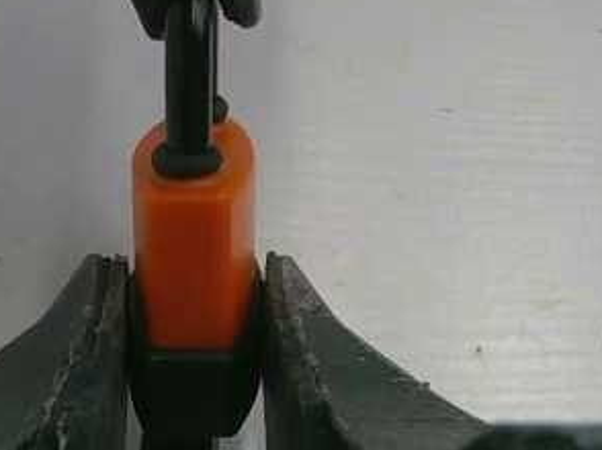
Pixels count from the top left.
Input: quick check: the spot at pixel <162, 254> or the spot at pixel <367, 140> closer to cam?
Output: spot at pixel <162, 254>
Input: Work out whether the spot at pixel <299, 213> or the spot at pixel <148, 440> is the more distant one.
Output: spot at pixel <299, 213>
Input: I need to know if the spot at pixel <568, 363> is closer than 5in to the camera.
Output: Nope.
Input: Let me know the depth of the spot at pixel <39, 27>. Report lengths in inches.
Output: 8.0
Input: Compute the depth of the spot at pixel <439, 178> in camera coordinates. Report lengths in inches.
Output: 7.7
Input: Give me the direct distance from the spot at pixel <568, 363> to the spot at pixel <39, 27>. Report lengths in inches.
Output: 5.9
